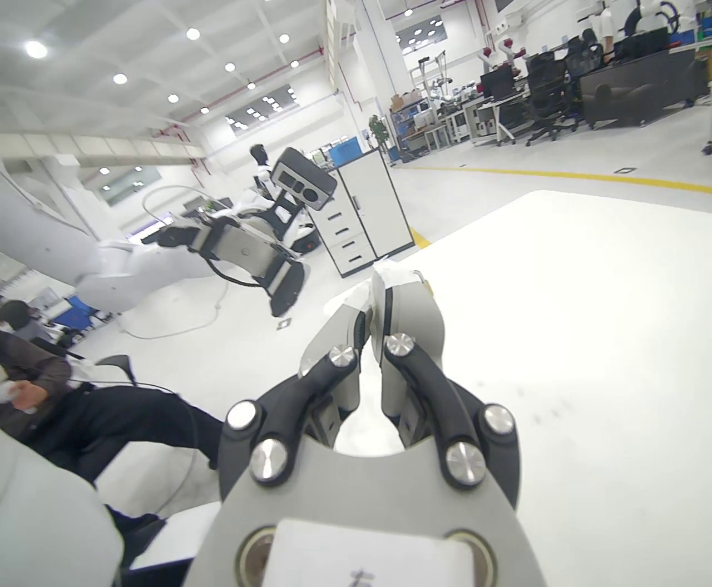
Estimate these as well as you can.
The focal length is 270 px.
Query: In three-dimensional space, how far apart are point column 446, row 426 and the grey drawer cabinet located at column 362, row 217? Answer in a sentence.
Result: The distance is about 2.23 metres.
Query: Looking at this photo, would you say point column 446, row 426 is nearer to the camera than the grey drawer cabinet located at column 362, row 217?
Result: yep
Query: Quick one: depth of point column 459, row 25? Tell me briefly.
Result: Roughly 5.48 metres.
